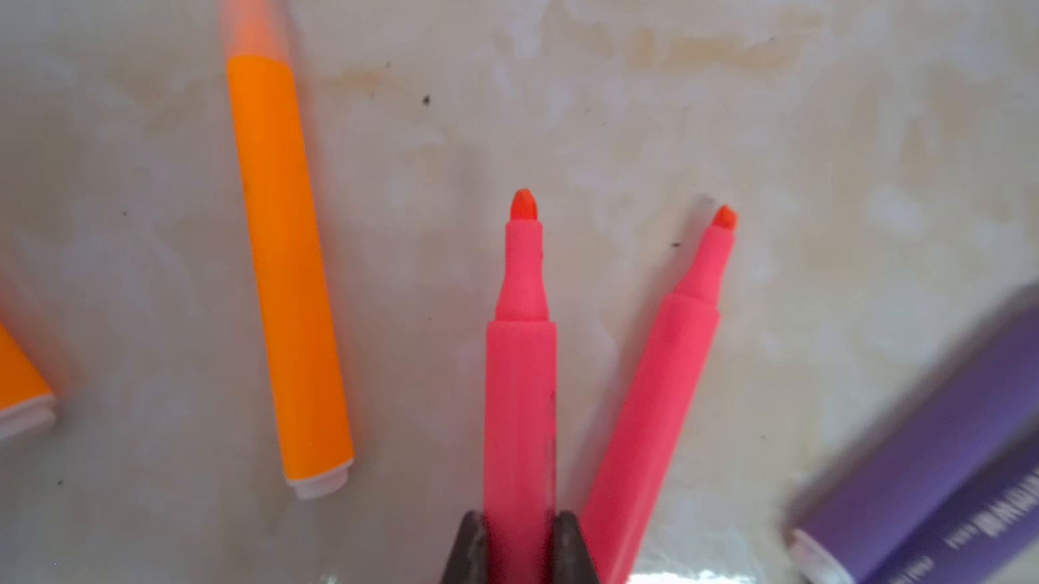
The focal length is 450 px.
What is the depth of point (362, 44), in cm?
12.1
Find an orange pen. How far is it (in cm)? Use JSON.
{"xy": [317, 452], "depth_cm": 10.4}
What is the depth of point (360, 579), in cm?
11.3
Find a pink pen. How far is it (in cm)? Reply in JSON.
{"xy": [659, 399], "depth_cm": 11.1}
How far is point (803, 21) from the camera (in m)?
0.132
